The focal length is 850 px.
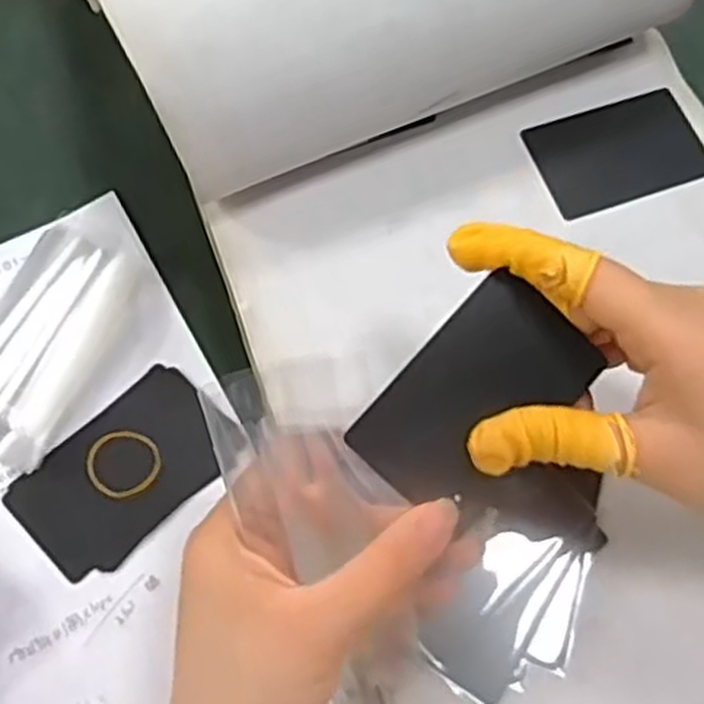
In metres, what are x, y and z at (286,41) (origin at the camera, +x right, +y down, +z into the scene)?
(-0.027, -0.127, 0.345)

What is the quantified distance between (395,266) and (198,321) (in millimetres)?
104

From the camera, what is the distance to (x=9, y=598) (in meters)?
0.375

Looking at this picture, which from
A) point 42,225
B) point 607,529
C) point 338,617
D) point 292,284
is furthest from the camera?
point 42,225

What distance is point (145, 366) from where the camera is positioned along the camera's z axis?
412mm

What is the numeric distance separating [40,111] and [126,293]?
0.437ft

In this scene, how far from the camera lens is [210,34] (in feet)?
1.106

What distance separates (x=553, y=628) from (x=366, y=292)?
160 mm

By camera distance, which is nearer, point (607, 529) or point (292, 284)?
point (607, 529)

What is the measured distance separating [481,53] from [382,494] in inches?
7.80

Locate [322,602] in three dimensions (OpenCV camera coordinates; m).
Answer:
(-0.009, 0.079, 0.272)

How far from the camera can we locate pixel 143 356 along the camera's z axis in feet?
1.356

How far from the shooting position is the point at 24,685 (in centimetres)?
36.2

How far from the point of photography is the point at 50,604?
374mm

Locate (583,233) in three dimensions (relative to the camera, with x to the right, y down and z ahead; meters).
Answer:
(0.110, -0.056, 0.402)

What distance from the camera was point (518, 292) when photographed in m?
0.296

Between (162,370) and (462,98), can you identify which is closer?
(462,98)

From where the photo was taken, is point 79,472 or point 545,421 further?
point 79,472

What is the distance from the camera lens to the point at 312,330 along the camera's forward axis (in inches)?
14.83

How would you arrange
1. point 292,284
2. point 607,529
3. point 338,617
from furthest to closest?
1. point 292,284
2. point 607,529
3. point 338,617

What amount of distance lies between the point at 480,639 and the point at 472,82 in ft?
0.761

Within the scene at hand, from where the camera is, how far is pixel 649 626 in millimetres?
334

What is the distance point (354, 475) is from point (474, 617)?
0.276ft
